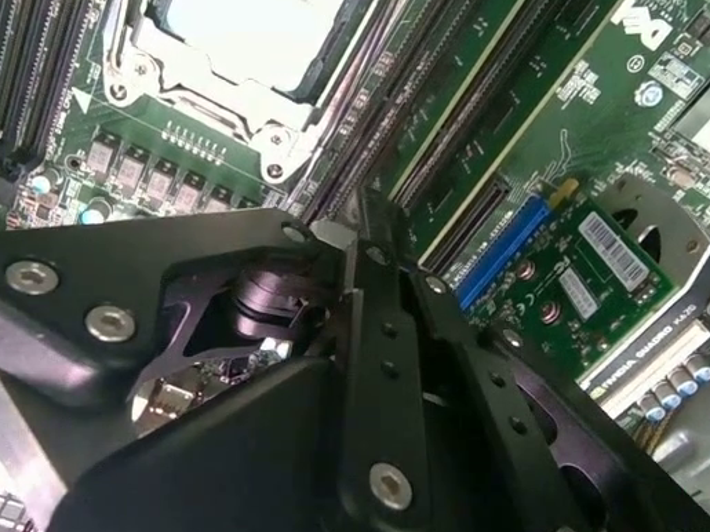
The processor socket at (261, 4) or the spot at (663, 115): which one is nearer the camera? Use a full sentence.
Of the processor socket at (261, 4) and the spot at (663, 115), the camera is closer to the processor socket at (261, 4).
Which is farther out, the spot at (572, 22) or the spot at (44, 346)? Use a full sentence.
Of the spot at (572, 22) and the spot at (44, 346), the one farther from the camera is the spot at (572, 22).
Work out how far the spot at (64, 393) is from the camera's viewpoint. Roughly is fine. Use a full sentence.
Looking through the camera, the spot at (64, 393) is about 7 centimeters away.
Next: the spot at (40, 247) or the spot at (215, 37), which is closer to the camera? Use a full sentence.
Comparing the spot at (40, 247) with the spot at (215, 37), the nearer to the camera is the spot at (40, 247).
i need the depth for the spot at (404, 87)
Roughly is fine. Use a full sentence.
The photo places the spot at (404, 87) at a depth of 17 centimeters.
